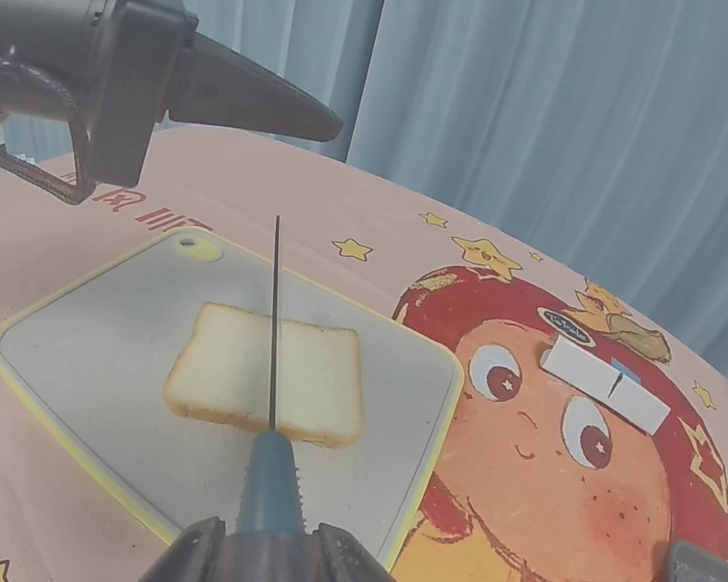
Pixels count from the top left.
Q1. Does the surface at (510, 535) fall at a range of less than 0.071 metres from the camera? True or false?
A1. False.

Q2. Identify whichever of the surface at (393, 521) and the surface at (288, 322) lies farther from the camera. Reply in plain English.
A2. the surface at (288, 322)

Q3. Would you say the surface at (310, 243) lies more than 0.4 metres from where the camera is? True or false?
A3. False.

Q4. I'm trying to tell which is farther from the camera, the surface at (192, 507) or the surface at (351, 328). Reply in plain English.
A4. The surface at (351, 328) lies farther out.

Q5. Can you tell how far the surface at (35, 392) is from the camera? Reply in plain English.
A5. That's 0.137 metres.

